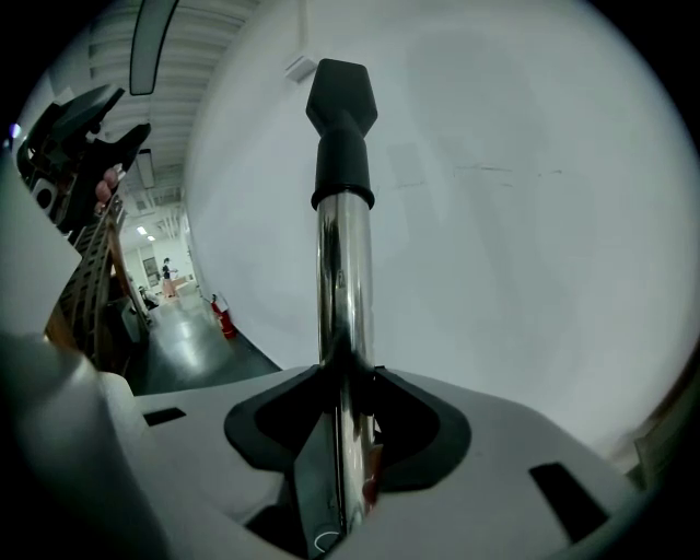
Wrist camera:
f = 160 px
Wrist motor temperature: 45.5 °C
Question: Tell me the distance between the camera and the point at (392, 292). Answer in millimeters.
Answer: 333

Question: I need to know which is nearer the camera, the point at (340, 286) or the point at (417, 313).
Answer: point at (340, 286)

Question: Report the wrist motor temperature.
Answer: 45.5 °C

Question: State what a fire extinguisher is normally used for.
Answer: It is normally used for putting out small fires.

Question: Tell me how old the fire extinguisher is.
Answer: I can't tell the fire extinguisher's age from this photo.

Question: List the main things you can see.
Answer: I can see a shiny metal tube with a black end, a pale wall, a red fire extinguisher, ceiling lights, a grey floor and a person in the distance.

